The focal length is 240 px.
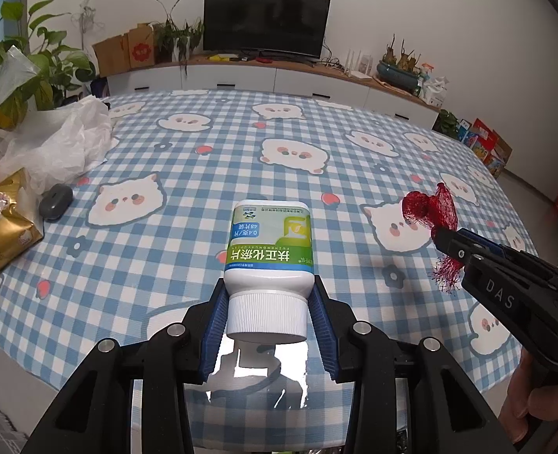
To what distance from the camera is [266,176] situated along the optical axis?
298 mm

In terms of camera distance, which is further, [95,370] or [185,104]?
[185,104]

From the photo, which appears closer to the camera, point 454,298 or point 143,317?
point 143,317

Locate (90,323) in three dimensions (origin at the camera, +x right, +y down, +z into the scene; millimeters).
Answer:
(-165, 85, 150)

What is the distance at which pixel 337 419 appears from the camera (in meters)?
0.14

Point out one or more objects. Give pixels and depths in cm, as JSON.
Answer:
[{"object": "white pill bottle", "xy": [270, 244], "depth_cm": 10.5}, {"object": "blue checked tablecloth", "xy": [192, 159], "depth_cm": 30.5}]

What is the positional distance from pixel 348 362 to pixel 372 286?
0.17m

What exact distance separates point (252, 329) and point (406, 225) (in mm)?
263

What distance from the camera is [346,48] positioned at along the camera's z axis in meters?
1.19

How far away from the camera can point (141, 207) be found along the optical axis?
0.24 metres

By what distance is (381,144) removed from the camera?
1.349 feet

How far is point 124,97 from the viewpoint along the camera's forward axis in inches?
17.66

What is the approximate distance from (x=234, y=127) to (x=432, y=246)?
0.35 meters

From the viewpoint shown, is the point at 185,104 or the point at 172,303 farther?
the point at 185,104

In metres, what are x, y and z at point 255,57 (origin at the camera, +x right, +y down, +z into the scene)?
(-0.131, -1.023, 1.185)

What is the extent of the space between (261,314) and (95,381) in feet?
0.22

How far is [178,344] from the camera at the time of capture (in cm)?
6.6

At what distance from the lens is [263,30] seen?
106.8cm
